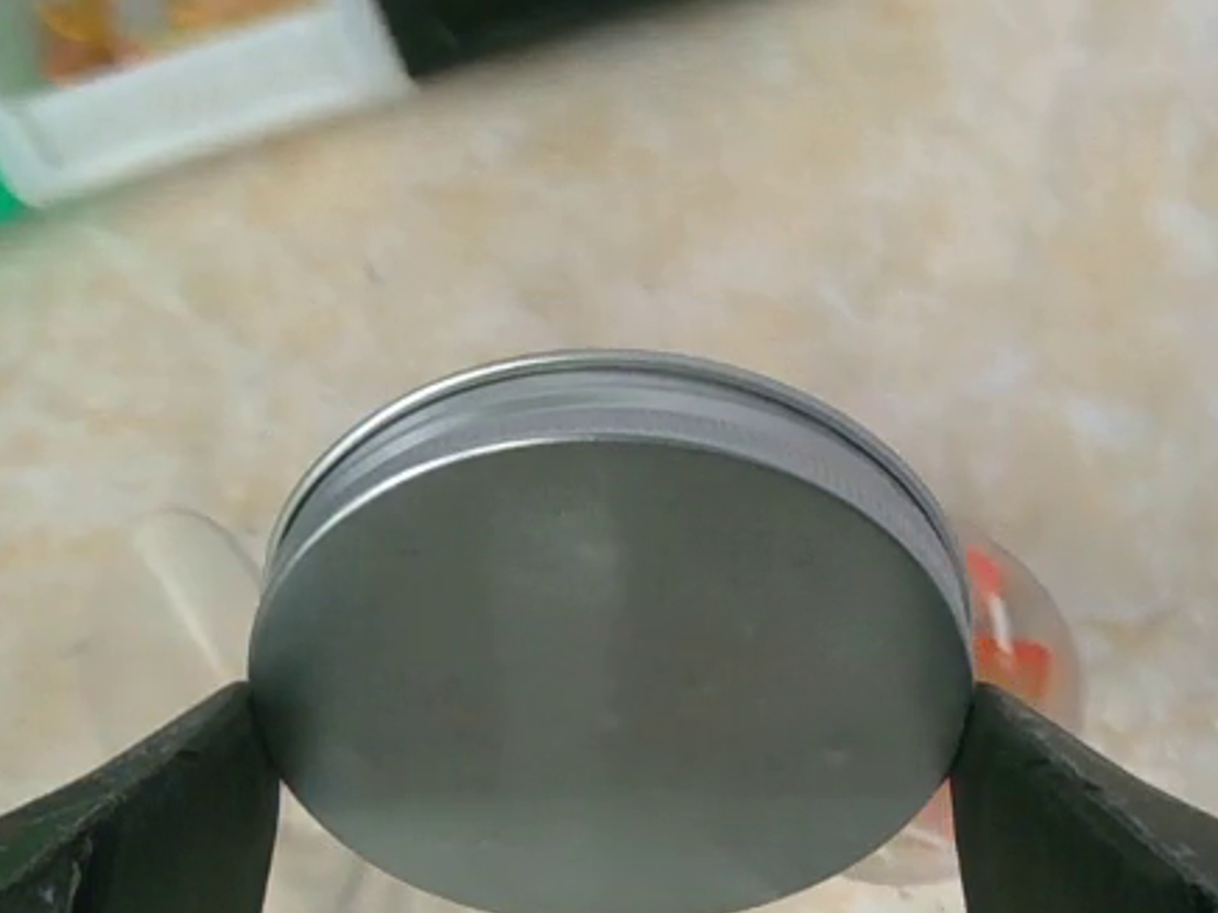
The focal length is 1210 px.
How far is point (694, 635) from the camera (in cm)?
12.7
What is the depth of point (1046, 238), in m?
0.333
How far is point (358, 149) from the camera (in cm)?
36.9
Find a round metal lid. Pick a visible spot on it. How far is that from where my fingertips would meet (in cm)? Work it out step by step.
Where the fingertips would meet: at (622, 703), depth ≈ 14.9 cm
Round metal lid: at (615, 679), depth ≈ 13.0 cm
Ahead = object depth − fingertip depth = 13.0 − 14.9 = -1.9 cm
Right of the fingertips ≈ 0.0 cm
Down from the fingertips ≈ -0.5 cm
Distance = √(ahead² + right² + down²) = √((-1.9)² + 0.0² + (-0.5)²) = 2.0 cm
